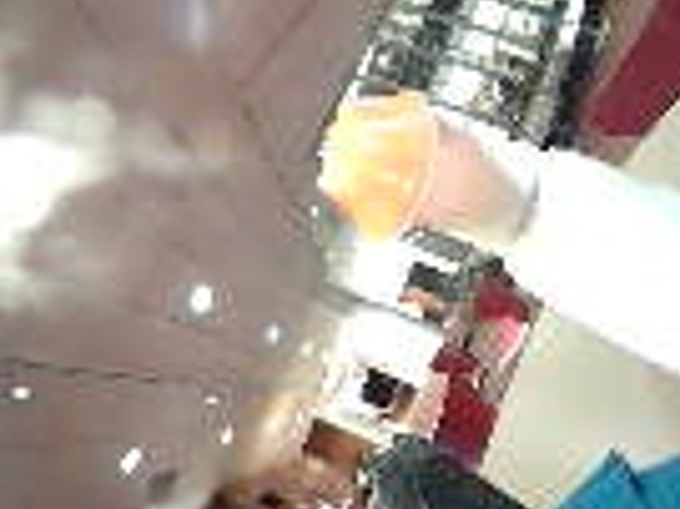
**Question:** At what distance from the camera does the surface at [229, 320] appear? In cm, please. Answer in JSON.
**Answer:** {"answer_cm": 422.6}

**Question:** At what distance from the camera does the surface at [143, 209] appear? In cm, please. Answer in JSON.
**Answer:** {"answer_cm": 281.4}

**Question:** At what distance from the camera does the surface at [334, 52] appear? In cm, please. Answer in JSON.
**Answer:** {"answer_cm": 441.8}

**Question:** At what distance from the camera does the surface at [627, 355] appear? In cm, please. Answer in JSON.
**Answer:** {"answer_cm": 35.0}

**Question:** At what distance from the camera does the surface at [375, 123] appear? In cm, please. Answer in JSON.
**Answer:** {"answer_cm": 8.0}

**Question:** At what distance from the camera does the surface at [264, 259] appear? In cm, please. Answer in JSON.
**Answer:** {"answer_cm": 451.1}

